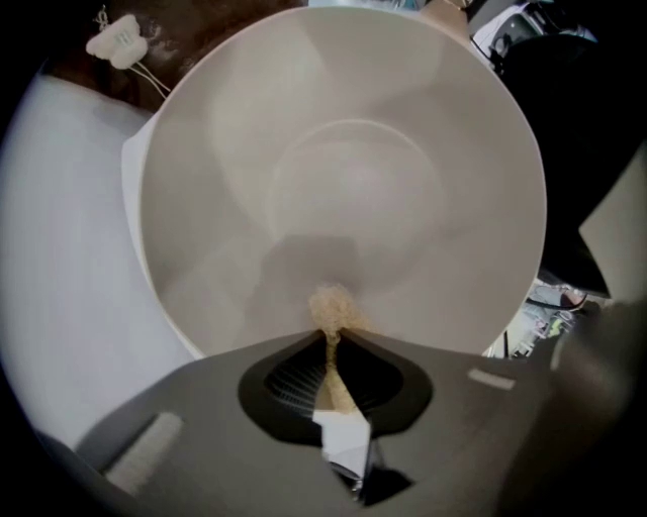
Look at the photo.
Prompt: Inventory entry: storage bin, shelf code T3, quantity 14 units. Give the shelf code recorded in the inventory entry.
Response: Shelf code T3

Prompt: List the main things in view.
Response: A large pale round container, a dark gripper, a small light-coloured scoop-like object, some tan grainy material, and a small white object with thin cords at the top left.

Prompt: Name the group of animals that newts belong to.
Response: Newts are amphibians.

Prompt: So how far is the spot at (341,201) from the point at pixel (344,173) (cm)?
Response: 2.8

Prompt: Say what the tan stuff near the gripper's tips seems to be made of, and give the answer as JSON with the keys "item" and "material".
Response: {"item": "tan stuff near the gripper's tips", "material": "small loose grains or granules"}

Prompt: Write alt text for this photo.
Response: A wide-angle view from a gripper holding a light-coloured scoop of tan, grainy material over a large, pale round container.

